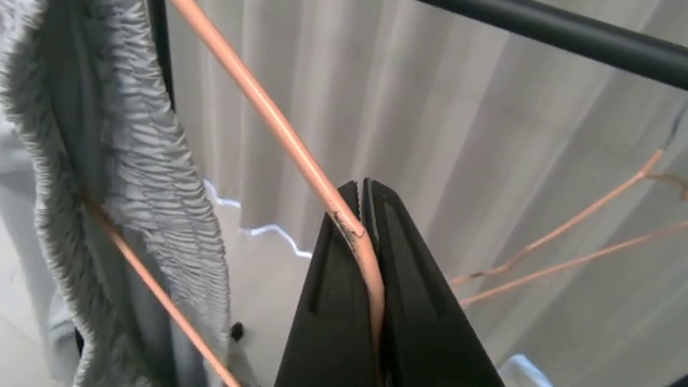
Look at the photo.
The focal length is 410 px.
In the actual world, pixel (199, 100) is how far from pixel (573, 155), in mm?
About 1189 mm.
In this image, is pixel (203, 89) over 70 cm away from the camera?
Yes.
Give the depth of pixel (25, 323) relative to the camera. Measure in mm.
About 1131 mm.
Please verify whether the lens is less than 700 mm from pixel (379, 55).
No.
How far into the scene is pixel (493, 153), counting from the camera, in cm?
About 101.9 cm.
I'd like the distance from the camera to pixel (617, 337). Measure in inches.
About 42.3 in.
